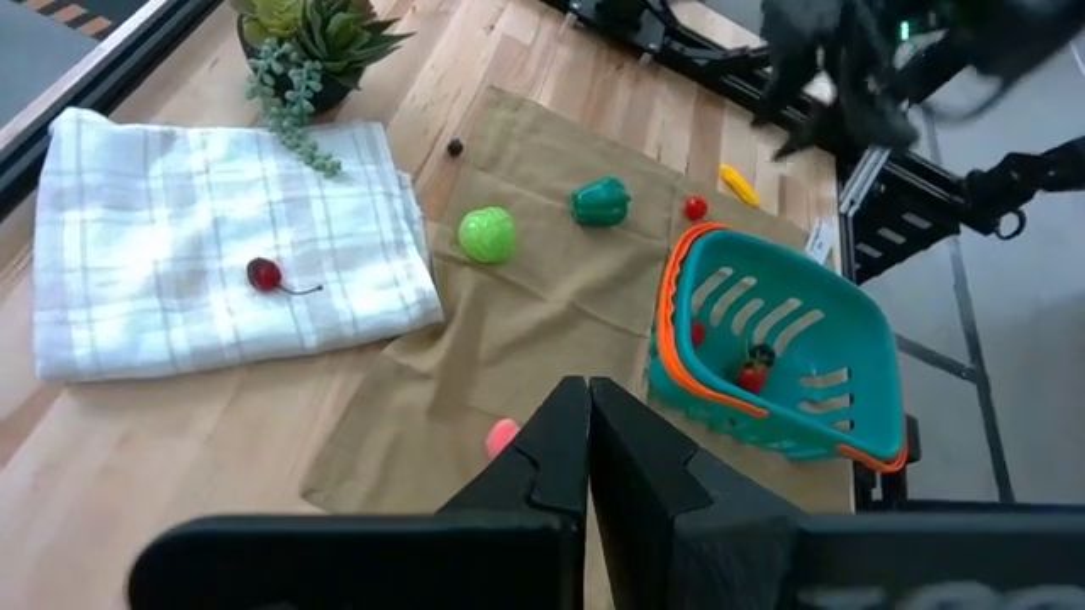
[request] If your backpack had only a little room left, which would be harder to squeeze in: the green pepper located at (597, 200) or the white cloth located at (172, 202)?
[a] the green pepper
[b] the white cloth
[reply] [b] the white cloth
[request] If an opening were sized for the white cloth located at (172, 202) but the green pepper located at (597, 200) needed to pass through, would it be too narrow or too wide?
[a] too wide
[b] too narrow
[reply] [a] too wide
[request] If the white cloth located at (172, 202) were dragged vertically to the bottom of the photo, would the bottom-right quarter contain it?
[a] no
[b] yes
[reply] [a] no
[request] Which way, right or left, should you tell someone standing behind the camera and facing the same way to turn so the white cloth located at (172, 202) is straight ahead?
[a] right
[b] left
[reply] [b] left
